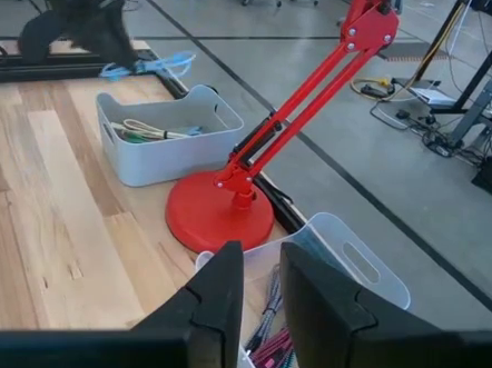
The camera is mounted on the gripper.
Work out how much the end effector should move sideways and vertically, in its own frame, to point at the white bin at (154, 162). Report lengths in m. It's 0.11 m to the left and 0.08 m down in the gripper's frame.
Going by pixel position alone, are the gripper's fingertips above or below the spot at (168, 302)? In the camera image, the gripper's fingertips are above the spot at (168, 302).
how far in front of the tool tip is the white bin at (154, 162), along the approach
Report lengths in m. Roughly 0.39 m ahead of the tips.
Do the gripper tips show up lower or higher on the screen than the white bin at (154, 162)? The gripper tips are lower in the picture.
